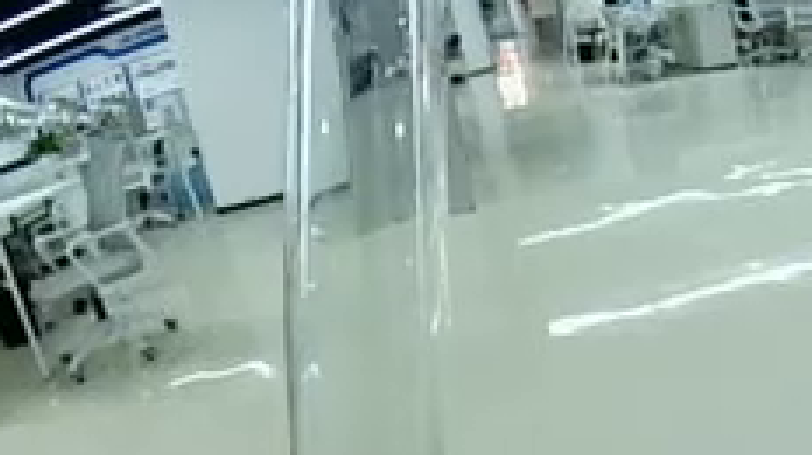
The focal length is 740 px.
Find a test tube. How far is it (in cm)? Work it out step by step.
Pixel: (362, 264)
Opposite edges: (292, 418), (439, 418)
Size in pixels = 439 − 292 = 147 px
Real size ≈ 1.9 cm
Depth = focal length × real size ÷ size in pixels = 740 × 1.9 ÷ 147 = 9.6 cm
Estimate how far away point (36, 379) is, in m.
3.099
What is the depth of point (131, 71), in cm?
521.7
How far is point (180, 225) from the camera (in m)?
5.336
